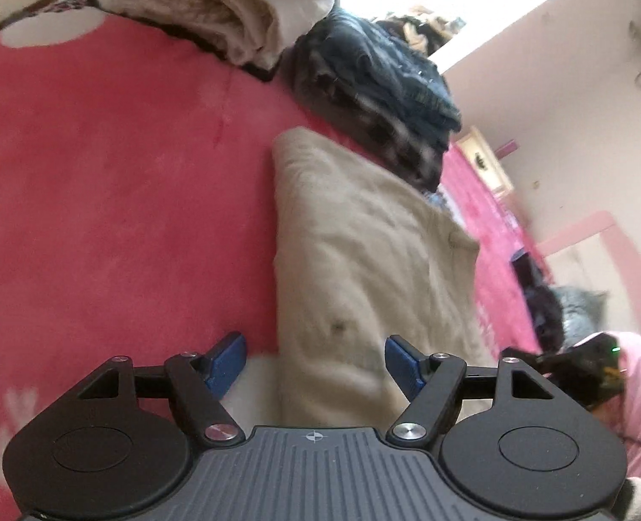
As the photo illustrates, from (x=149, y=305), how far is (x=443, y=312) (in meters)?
0.19

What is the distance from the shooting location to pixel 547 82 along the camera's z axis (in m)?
1.41

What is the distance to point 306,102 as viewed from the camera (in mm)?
305

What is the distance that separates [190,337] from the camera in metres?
0.12

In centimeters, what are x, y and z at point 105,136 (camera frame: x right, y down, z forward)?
(-11.2, -6.5, 12.8)

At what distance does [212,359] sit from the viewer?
99 millimetres

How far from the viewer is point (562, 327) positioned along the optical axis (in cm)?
63.5

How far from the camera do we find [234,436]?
0.195ft

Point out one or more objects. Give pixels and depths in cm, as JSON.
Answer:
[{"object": "blanket", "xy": [102, 177], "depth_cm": 12.0}]

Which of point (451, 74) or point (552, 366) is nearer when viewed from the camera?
point (552, 366)

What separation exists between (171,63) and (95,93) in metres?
0.08

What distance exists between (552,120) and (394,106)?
2155 millimetres

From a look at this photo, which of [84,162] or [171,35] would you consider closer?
[84,162]

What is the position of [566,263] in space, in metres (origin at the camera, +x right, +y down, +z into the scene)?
(1.256, 0.010, 1.259)

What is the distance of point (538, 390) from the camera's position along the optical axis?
0.07m

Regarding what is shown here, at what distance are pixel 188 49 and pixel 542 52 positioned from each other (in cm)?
214.0

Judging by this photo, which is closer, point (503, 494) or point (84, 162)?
point (503, 494)

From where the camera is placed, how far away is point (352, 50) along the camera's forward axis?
286mm
